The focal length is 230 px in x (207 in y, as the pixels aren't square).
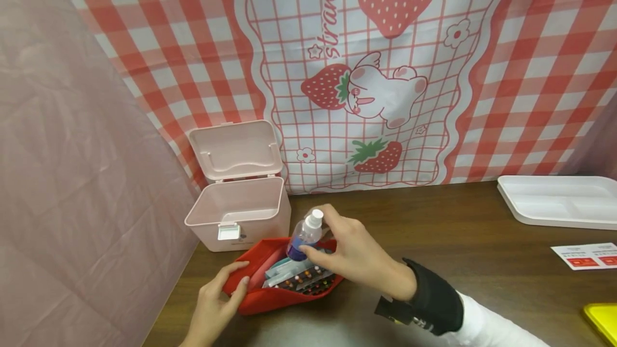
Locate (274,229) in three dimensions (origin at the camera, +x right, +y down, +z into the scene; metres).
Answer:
(-0.062, 0.136, 0.509)

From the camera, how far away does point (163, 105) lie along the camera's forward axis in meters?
0.514

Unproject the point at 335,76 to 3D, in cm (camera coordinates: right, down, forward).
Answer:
(6.4, -21.4, 46.9)

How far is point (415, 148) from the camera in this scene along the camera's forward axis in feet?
1.953

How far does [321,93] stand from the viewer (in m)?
0.501

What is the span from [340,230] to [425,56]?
37.8cm

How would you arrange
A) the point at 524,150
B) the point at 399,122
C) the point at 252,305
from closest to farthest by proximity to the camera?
the point at 252,305 → the point at 399,122 → the point at 524,150

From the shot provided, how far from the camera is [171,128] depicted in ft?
1.767

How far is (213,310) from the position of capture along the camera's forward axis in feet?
1.136

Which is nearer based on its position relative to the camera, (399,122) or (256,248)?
(256,248)

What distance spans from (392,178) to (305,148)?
0.881 feet

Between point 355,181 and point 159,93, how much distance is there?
0.533 metres

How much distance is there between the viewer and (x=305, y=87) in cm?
49.2

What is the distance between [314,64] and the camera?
0.454 m

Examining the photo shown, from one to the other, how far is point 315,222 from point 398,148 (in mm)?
389

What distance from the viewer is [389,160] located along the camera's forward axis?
611 millimetres

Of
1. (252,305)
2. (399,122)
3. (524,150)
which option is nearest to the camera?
(252,305)

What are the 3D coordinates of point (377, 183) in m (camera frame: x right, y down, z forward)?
(0.216, 0.034, 0.676)

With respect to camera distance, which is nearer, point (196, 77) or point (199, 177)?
point (196, 77)

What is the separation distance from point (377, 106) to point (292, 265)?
39.1 cm

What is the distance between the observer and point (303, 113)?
0.543 m

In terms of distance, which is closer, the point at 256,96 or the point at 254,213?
the point at 256,96

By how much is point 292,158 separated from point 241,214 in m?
0.246
